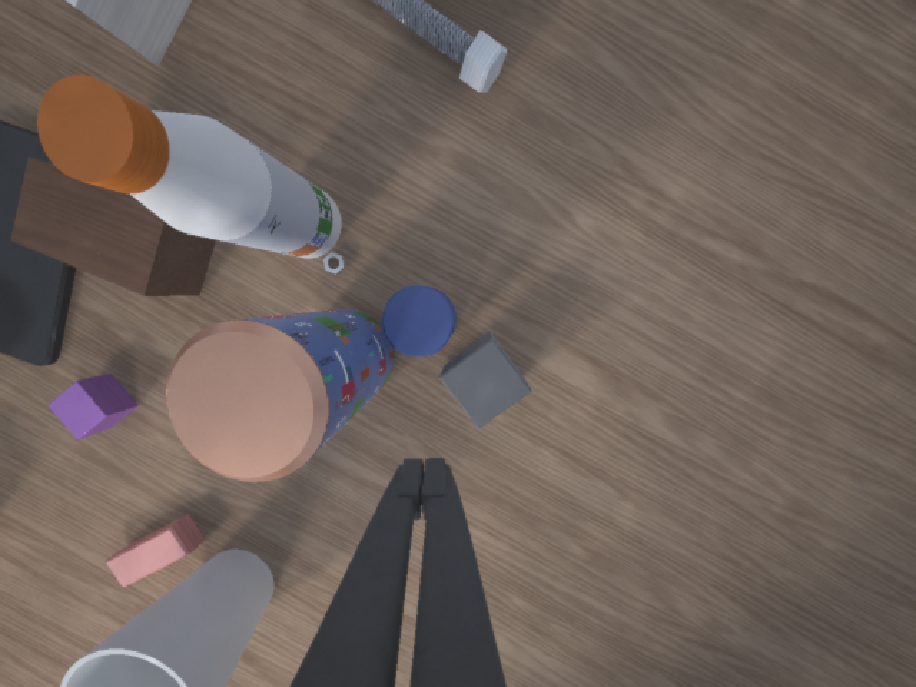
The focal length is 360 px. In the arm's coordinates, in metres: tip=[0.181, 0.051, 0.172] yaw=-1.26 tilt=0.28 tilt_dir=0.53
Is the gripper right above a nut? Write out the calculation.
Nut: pixel (329, 264)
Where the gripper would land: (449, 387)
Offset right in the picture ≈ -0.085 m
Offset up in the picture ≈ 0.077 m
Picture right, in the arm's axes = (cos(yaw), sin(yaw)) = (cos(-1.26), sin(-1.26)) = (0.306, -0.952)
Picture up, in the arm's axes = (-sin(yaw), cos(yaw)) = (0.952, 0.306)
Move = offset right * picture right + offset up * picture up = -0.085 * (0.306, -0.952) + 0.077 * (0.952, 0.306) = (0.047, 0.104) m
Goal = tip + move = (0.181, 0.051) + (0.047, 0.104) = (0.228, 0.155) m
Distance to move = sqrt(0.047^2 + 0.104^2) = 0.114 m
Lined up (within 0.02 m)? 0.114 >= 0.02, so no
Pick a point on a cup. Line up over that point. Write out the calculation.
Cup: pixel (185, 630)
Where the gripper would land: (449, 387)
Offset right in the picture ≈ -0.153 m
Offset up in the picture ≈ -0.139 m
Picture right, in the arm's axes = (cos(yaw), sin(yaw)) = (cos(-1.26), sin(-1.26)) = (0.306, -0.952)
Picture up, in the arm's axes = (-sin(yaw), cos(yaw)) = (0.952, 0.306)
Move = offset right * picture right + offset up * picture up = -0.153 * (0.306, -0.952) + (-0.139) * (0.952, 0.306) = (-0.179, 0.103) m
Goal = tip + move = (0.181, 0.051) + (-0.179, 0.103) = (0.002, 0.154) m
Distance to move = sqrt((-0.179)^2 + 0.103^2) = 0.207 m
Lined up before the move (within 0.02 m)? 0.207 >= 0.02, so no
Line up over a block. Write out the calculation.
Block: pixel (108, 235)
Where the gripper would land: (449, 387)
Offset right in the picture ≈ -0.200 m
Offset up in the picture ≈ 0.090 m
Picture right, in the arm's axes = (cos(yaw), sin(yaw)) = (cos(-1.26), sin(-1.26)) = (0.306, -0.952)
Picture up, in the arm's axes = (-sin(yaw), cos(yaw)) = (0.952, 0.306)
Move = offset right * picture right + offset up * picture up = -0.200 * (0.306, -0.952) + 0.090 * (0.952, 0.306) = (0.024, 0.218) m
Goal = tip + move = (0.181, 0.051) + (0.024, 0.218) = (0.205, 0.269) m
Distance to move = sqrt(0.024^2 + 0.218^2) = 0.219 m
Lined up before the move (within 0.02 m)? 0.219 >= 0.02, so no
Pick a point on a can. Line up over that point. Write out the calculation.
Can: pixel (274, 388)
Where the gripper would land: (449, 387)
Offset right in the picture ≈ -0.060 m
Offset up in the picture ≈ 0.020 m
Picture right, in the arm's axes = (cos(yaw), sin(yaw)) = (cos(-1.26), sin(-1.26)) = (0.306, -0.952)
Picture up, in the arm's axes = (-sin(yaw), cos(yaw)) = (0.952, 0.306)
Move = offset right * picture right + offset up * picture up = -0.060 * (0.306, -0.952) + 0.020 * (0.952, 0.306) = (0.001, 0.063) m
Goal = tip + move = (0.181, 0.051) + (0.001, 0.063) = (0.182, 0.114) m
Distance to move = sqrt(0.001^2 + 0.063^2) = 0.063 m
Lined up before the move (within 0.02 m)? 0.063 >= 0.02, so no
